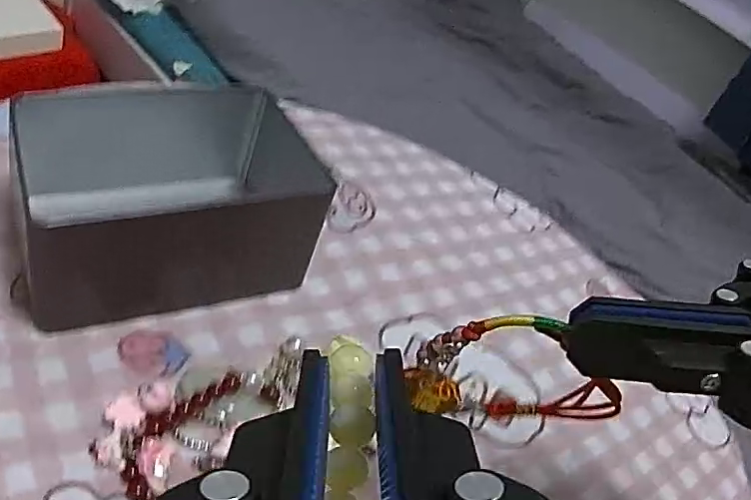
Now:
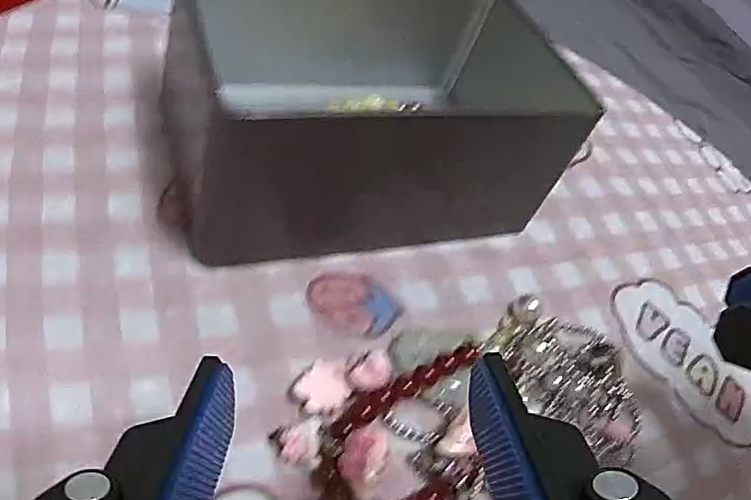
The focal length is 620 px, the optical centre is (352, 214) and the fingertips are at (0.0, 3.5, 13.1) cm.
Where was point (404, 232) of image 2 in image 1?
[196, 297]
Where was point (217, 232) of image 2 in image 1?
[46, 309]
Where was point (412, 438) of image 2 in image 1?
[197, 447]
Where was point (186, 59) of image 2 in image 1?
[16, 179]
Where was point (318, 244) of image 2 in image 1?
[127, 311]
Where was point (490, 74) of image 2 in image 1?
[267, 165]
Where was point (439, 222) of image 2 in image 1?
[218, 286]
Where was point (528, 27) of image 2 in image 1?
[289, 126]
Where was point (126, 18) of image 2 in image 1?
out of view
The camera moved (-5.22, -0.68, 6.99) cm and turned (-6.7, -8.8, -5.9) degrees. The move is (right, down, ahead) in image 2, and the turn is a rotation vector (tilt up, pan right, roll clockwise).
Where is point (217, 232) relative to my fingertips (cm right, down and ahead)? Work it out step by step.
In image 1: (46, 309)
Lens distortion: too large to triangulate
Estimated depth: about 18.6 cm
Right of the camera = (x - centre x) * depth / focal length = (217 - 352) * 18.6 / 620 = -4.0 cm
Down from the camera = (y - centre y) * depth / focal length = (232 - 214) * 18.6 / 620 = 0.5 cm
Offset = (right, down, depth) - fingertips = (-4.0, 0.5, 18.6) - (0.0, 3.5, 13.1) = (-4.0, -3.0, 5.5) cm
Between the fingers? no
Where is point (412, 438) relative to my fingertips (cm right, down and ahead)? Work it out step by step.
In image 1: (197, 447)
Lens distortion: too large to triangulate
Estimated depth: about 17.9 cm
Right of the camera: about 1.8 cm
Down from the camera: about 6.8 cm
Offset = (right, down, depth) - fingertips = (1.8, 6.8, 17.9) - (0.0, 3.5, 13.1) = (1.8, 3.3, 4.8) cm
Between the fingers? no
